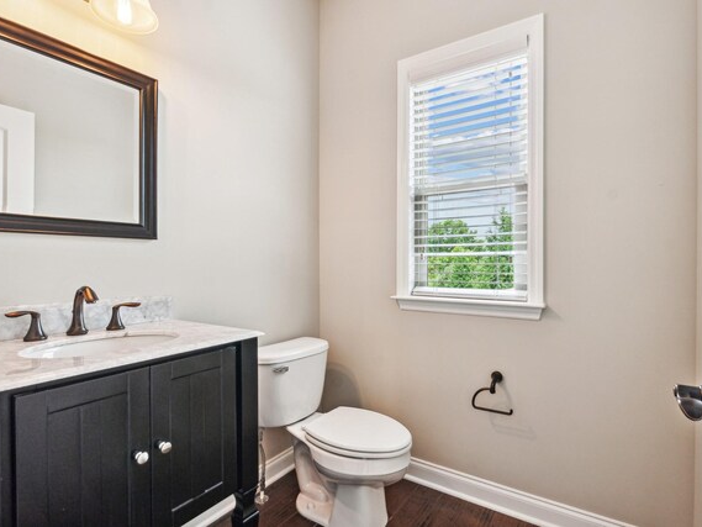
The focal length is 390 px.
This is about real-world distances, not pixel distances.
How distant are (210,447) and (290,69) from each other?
1893 millimetres

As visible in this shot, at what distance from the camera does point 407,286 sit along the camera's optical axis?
203 centimetres

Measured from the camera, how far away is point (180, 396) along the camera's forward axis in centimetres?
110

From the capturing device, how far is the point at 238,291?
6.18ft

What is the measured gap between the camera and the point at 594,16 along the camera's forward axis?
1.56 meters

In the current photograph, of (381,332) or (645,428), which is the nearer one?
(645,428)

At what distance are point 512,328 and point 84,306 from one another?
168 centimetres

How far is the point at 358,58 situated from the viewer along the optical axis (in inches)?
87.0

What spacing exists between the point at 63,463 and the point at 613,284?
1.83 meters

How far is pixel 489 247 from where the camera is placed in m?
1.84

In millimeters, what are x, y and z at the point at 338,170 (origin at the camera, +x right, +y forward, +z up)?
(-70, 2285, 536)

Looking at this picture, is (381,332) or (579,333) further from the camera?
(381,332)

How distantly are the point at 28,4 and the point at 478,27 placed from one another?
1.73 m

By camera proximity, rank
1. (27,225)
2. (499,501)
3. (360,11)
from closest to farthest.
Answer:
1. (27,225)
2. (499,501)
3. (360,11)

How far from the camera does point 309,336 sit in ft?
7.51

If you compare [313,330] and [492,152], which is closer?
[492,152]

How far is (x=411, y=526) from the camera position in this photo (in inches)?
66.2

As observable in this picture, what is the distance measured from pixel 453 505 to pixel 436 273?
3.58 ft

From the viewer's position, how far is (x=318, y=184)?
2.36m

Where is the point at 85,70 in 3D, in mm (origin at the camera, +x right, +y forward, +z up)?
(-919, 1388, 668)

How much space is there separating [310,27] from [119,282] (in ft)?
5.83

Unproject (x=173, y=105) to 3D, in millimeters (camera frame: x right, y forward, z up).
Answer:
(-724, 1626, 645)

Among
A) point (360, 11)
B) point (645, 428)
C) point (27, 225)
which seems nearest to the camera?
point (27, 225)
